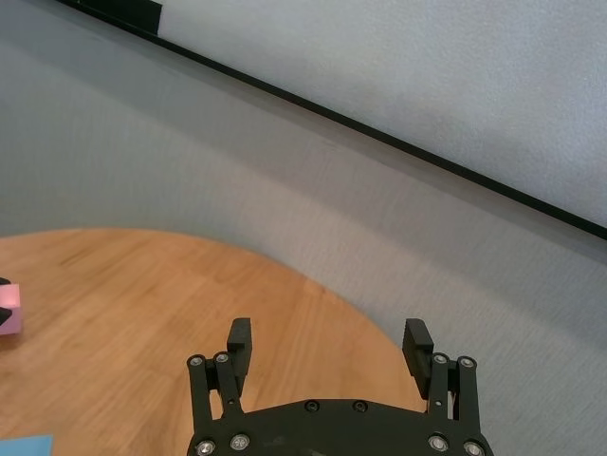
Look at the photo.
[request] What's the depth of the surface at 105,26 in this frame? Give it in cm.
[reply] approx. 62.7 cm
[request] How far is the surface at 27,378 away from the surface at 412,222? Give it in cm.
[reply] approx. 43.7 cm
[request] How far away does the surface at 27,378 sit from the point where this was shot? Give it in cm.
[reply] approx. 29.8 cm
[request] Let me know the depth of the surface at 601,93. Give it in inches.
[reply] approx. 14.3 in
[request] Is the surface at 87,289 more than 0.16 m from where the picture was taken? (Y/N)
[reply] Y
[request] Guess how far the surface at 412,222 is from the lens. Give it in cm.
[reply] approx. 49.8 cm
